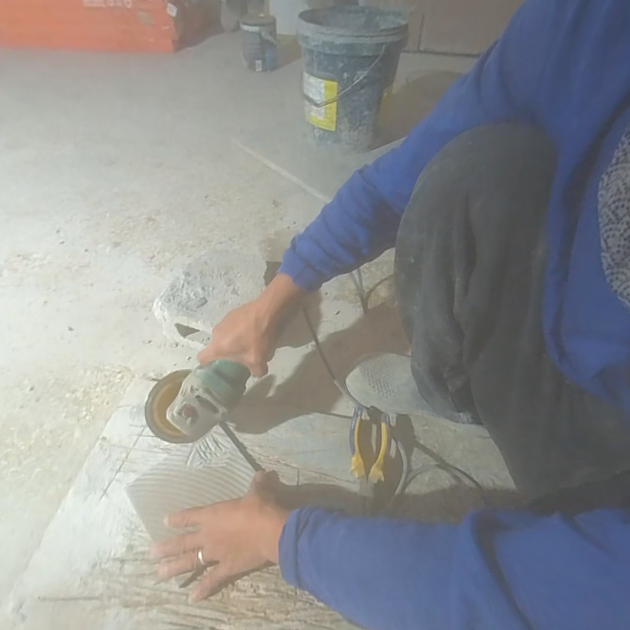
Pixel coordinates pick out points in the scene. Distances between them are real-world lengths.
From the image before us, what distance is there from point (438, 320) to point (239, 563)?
0.35m

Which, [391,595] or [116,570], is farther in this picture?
[116,570]

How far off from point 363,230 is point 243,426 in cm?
36.0

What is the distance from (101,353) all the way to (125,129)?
3.121 ft

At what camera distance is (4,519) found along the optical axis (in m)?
0.48

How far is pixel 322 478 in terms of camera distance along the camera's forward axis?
0.52 m

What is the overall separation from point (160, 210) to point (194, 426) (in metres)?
0.72

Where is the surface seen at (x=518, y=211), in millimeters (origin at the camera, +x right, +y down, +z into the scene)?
(143, -73, 246)

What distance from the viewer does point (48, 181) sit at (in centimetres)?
102.6

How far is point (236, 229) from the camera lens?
91.7cm

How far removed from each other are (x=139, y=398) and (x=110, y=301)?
280 millimetres

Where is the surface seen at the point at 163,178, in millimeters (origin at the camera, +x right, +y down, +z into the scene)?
(-462, -417, 1064)

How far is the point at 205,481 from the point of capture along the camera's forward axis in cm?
49.8

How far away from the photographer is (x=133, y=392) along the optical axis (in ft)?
1.92

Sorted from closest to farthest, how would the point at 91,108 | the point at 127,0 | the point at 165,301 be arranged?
the point at 165,301 < the point at 91,108 < the point at 127,0

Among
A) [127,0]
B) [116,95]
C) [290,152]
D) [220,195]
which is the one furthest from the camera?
[127,0]

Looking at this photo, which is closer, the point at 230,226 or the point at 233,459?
the point at 233,459

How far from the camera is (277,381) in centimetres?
63.6

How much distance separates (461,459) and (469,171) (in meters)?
0.47

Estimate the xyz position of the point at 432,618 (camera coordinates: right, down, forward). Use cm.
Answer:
(7.1, 18.2, 21.0)

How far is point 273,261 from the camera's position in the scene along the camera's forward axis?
85.2cm

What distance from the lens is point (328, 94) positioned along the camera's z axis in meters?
1.03
